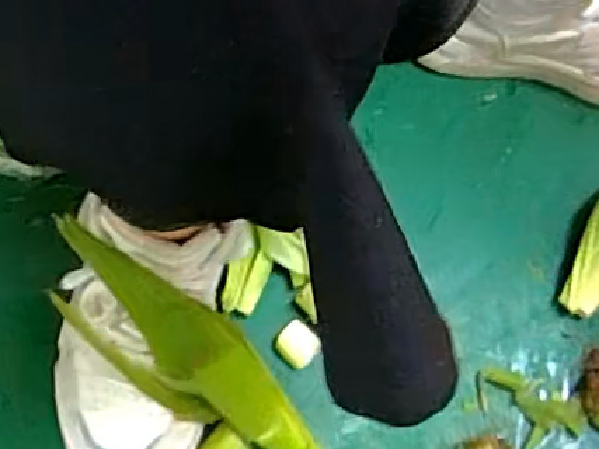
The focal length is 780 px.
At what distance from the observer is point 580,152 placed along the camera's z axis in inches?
24.78

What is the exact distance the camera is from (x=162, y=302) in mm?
444

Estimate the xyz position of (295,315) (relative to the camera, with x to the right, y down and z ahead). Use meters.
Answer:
(-0.004, 0.064, 0.568)

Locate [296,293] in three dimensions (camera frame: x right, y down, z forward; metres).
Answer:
(-0.003, 0.049, 0.568)

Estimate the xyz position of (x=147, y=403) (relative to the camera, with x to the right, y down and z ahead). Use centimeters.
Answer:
(-9.6, 11.1, 49.4)

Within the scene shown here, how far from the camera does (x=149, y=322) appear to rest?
0.445m

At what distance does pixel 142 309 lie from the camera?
439 millimetres

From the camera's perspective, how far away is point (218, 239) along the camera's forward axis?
45.8cm

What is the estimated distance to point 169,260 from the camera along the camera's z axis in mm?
452

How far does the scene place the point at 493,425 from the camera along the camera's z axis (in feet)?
1.835

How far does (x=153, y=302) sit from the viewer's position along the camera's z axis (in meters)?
0.440

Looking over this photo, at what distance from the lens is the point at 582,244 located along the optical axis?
0.581 meters
